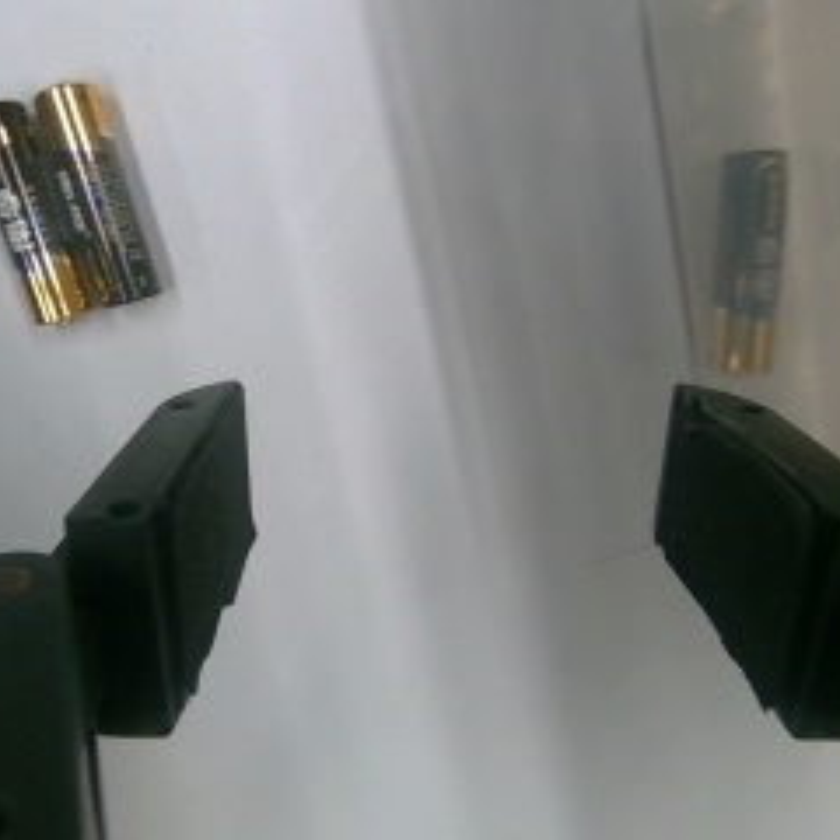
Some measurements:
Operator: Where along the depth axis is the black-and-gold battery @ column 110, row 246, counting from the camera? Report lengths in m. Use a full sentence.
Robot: The camera is separated from the black-and-gold battery @ column 110, row 246 by 0.172 m.
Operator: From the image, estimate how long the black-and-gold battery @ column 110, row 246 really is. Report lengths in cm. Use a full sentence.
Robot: At its longest, the black-and-gold battery @ column 110, row 246 measures roughly 4.8 cm.
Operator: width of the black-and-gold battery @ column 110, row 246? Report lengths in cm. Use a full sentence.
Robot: The span of the black-and-gold battery @ column 110, row 246 from edge to edge is 1.5 cm.
